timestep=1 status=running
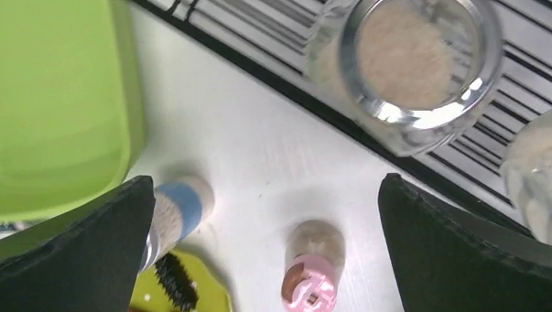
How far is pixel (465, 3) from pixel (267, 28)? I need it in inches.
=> 10.8 inches.
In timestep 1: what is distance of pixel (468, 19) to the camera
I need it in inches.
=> 6.6 inches.
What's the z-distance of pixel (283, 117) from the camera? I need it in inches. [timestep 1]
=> 16.9 inches.
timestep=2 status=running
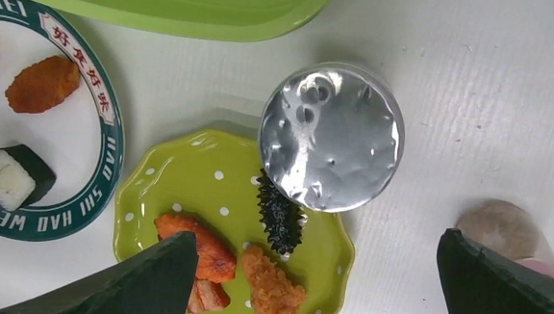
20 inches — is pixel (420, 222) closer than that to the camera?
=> Yes.
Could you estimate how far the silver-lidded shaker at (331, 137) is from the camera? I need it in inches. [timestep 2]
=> 6.2 inches.
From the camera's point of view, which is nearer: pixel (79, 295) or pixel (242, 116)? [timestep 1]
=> Pixel (79, 295).
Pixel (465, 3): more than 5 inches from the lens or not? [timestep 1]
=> Yes.
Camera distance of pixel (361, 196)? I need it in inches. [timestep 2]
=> 6.3 inches.
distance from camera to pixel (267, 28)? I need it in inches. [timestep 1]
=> 16.4 inches.
